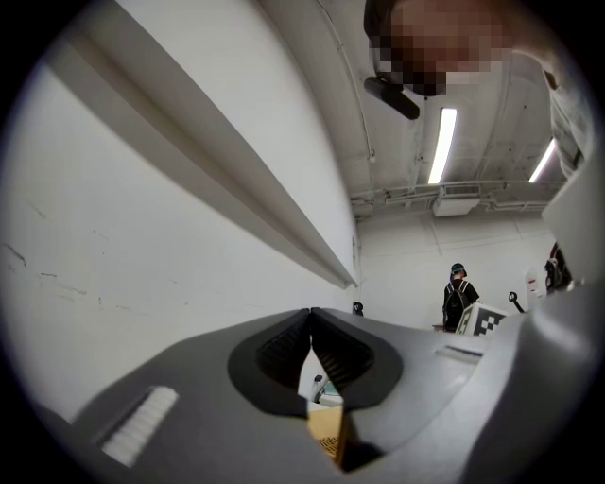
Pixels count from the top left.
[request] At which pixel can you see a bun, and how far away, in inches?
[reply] no bun in this image
[request] please estimate depth for point x=191, y=249
[reply] 13.7 in
